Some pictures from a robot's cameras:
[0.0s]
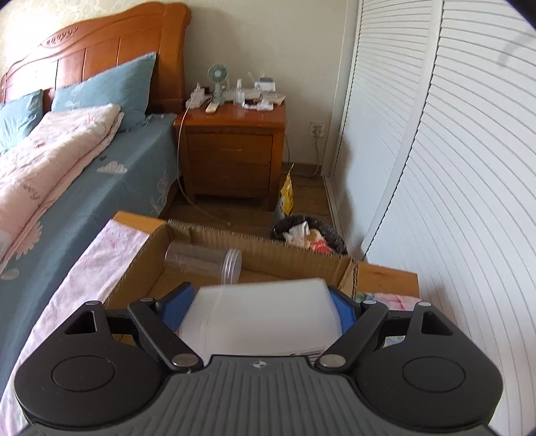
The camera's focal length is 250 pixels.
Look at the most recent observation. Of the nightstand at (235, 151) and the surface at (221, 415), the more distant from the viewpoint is the nightstand at (235, 151).
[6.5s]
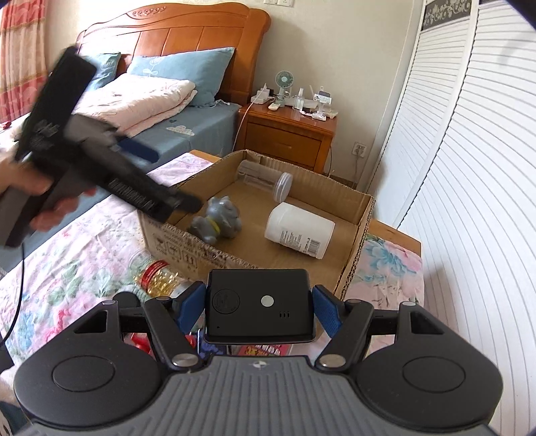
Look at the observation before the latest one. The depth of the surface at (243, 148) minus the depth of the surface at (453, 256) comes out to sixty-seven centimetres.
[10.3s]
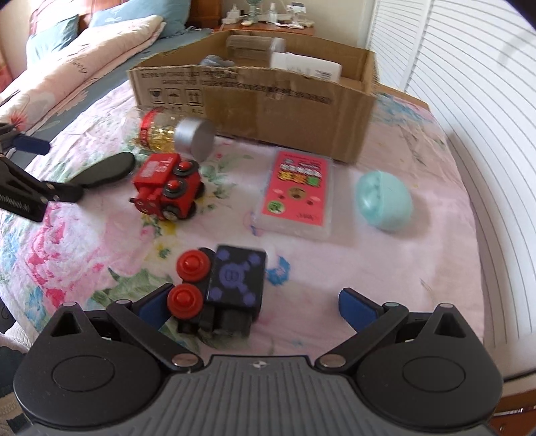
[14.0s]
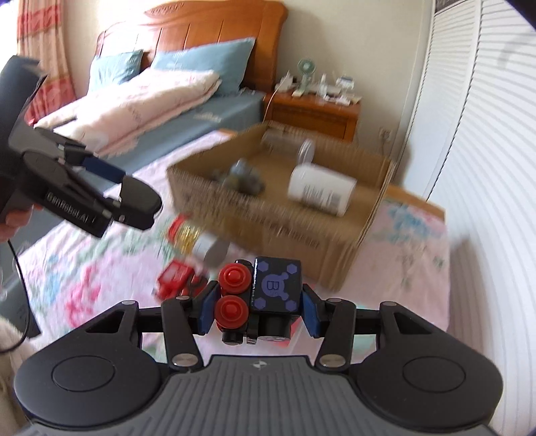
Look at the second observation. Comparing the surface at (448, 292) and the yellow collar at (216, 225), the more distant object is the surface at (448, 292).
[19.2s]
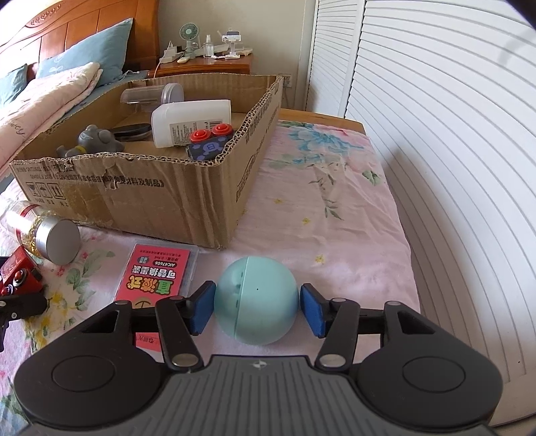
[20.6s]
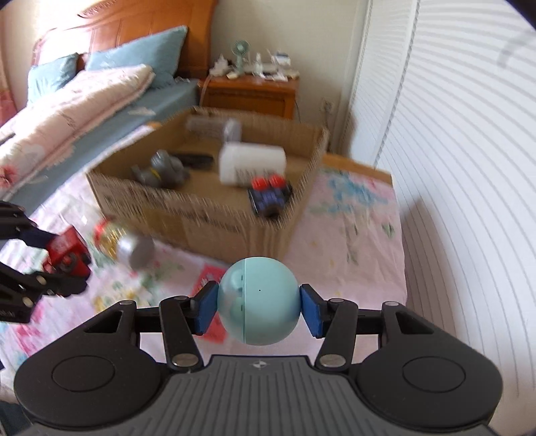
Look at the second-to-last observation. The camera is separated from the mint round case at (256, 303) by twelve centimetres.
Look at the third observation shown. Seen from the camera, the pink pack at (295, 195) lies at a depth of nineteen centimetres.
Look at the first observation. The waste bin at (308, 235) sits eighty-two centimetres from the camera.
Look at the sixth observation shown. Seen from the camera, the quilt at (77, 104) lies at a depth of sixty-five centimetres.
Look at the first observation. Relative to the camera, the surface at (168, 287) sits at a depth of thirty-one centimetres.
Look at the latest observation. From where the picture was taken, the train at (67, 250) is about sixteen centimetres away.
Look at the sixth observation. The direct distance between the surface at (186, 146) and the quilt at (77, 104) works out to sixty-seven centimetres.
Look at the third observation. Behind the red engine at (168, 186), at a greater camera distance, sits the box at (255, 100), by three centimetres.
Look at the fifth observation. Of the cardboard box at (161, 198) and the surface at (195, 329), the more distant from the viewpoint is the cardboard box at (161, 198).
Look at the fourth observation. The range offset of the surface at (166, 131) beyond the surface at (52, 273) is fifty-six centimetres.
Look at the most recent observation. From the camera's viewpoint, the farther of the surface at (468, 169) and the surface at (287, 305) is the surface at (468, 169).
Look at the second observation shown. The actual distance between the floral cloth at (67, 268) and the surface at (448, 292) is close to sixty-seven centimetres.
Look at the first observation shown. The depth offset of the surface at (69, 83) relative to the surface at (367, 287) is sixty-one centimetres.
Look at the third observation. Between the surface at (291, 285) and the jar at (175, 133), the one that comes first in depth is the surface at (291, 285).
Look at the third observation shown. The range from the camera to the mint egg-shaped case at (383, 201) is seventeen centimetres.
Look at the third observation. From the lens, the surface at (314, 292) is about fifteen centimetres away.
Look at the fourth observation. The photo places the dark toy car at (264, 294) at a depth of twelve centimetres.
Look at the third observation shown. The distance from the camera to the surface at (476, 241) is eighteen centimetres.
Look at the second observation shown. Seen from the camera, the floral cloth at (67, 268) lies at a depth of twenty-eight centimetres.
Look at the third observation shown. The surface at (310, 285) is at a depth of sixteen centimetres.
